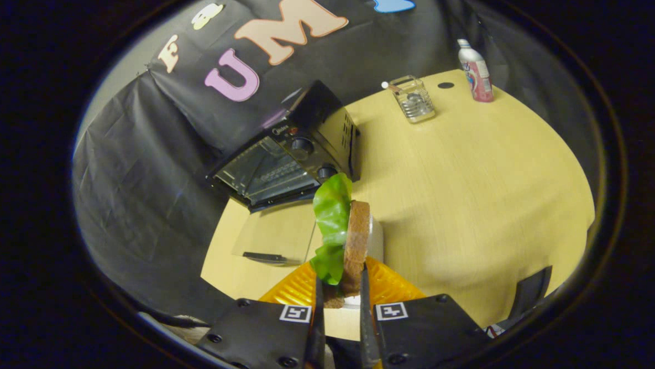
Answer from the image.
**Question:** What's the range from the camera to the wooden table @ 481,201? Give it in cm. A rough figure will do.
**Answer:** Close to 18 cm.

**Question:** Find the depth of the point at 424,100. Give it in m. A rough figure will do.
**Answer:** 0.31 m from the camera.

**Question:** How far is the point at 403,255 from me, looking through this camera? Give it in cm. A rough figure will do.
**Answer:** Somewhere near 21 cm.

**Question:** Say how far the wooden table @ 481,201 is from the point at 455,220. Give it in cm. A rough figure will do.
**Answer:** Looks like 5 cm.

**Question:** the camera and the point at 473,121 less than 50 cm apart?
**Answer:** yes

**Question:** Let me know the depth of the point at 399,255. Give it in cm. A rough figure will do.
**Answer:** The point at 399,255 sits about 22 cm away.

